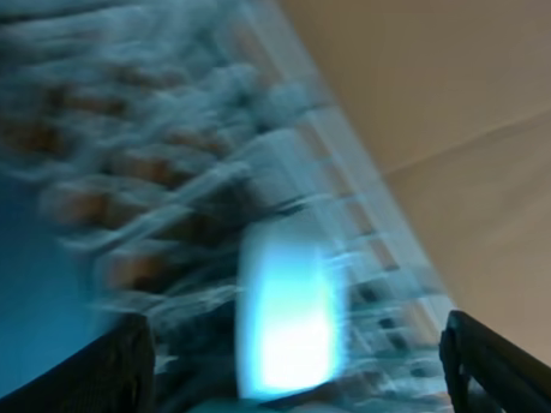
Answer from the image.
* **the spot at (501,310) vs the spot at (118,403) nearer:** The spot at (118,403)
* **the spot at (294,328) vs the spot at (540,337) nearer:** The spot at (294,328)
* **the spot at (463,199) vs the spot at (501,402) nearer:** The spot at (501,402)
